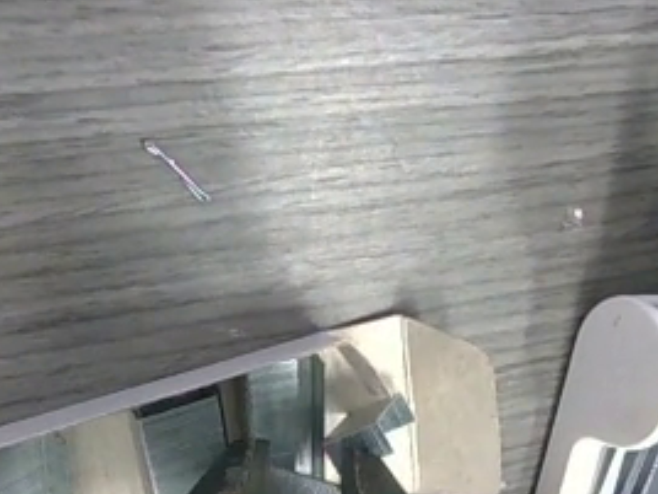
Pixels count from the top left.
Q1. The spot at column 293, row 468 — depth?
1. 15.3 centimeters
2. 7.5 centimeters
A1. 1

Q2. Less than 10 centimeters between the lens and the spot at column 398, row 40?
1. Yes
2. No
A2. 2

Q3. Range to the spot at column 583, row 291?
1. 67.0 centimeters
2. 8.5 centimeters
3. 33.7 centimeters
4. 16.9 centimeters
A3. 4

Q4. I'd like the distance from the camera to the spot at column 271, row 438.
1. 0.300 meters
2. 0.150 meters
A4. 2

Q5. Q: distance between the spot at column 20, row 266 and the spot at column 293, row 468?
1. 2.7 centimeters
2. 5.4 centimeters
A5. 2

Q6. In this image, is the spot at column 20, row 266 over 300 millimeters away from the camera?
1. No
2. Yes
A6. 1

